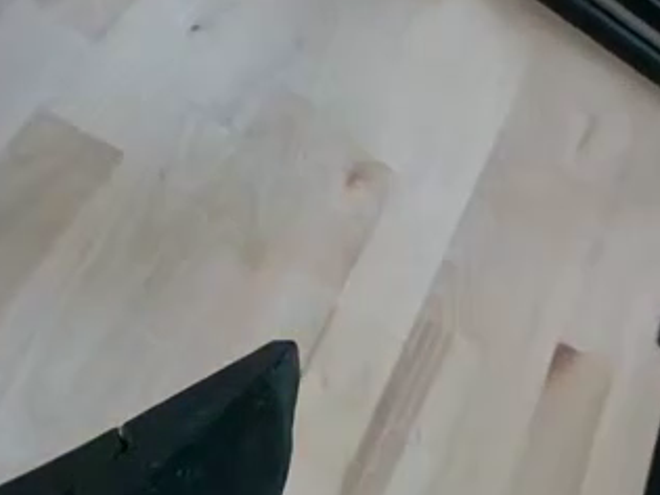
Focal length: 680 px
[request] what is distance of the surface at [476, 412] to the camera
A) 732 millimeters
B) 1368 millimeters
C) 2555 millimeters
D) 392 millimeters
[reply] D) 392 millimeters
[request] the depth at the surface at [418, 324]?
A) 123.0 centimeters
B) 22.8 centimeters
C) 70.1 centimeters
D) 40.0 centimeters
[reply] D) 40.0 centimeters
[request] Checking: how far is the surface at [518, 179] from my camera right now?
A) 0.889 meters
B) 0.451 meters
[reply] B) 0.451 meters
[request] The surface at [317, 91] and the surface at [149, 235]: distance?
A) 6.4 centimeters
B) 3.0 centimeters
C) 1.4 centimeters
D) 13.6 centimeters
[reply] D) 13.6 centimeters
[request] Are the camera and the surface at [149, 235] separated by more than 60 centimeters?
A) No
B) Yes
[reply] A) No
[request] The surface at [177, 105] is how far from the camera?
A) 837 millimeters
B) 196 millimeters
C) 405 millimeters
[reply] C) 405 millimeters
